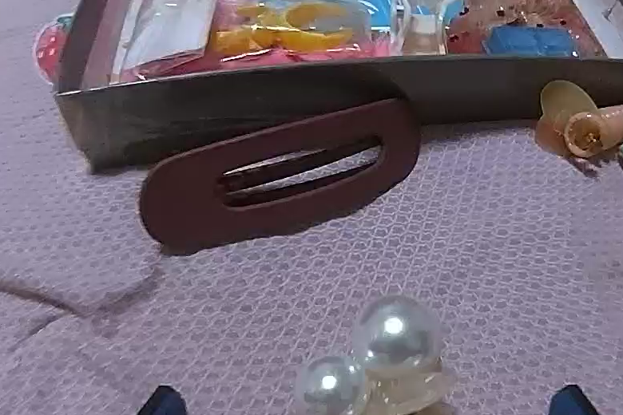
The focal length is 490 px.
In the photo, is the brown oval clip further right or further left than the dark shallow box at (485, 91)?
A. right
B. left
B. left
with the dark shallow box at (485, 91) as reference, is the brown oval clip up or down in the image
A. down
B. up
A. down
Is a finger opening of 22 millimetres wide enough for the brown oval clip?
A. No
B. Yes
A. No
